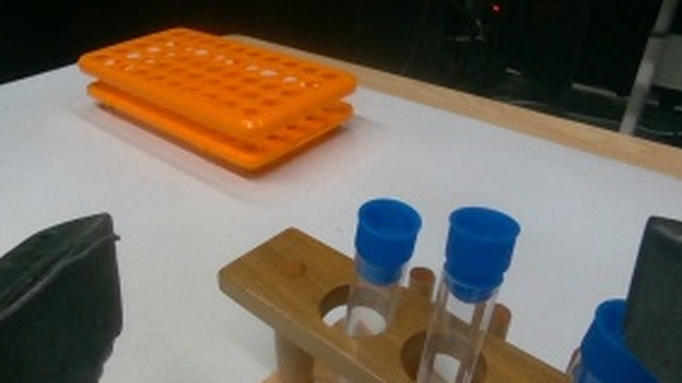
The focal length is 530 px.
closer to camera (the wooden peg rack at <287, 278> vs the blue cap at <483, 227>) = The blue cap
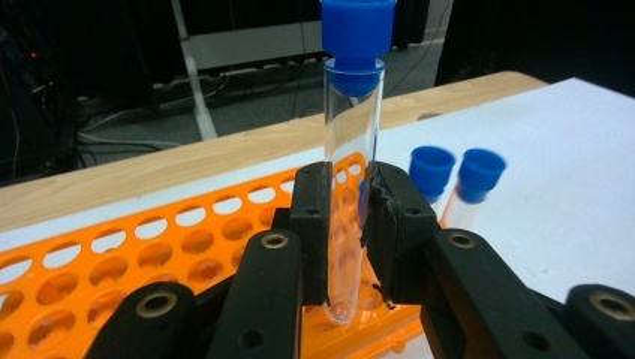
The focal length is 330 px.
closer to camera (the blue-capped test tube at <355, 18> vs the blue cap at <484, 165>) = The blue-capped test tube
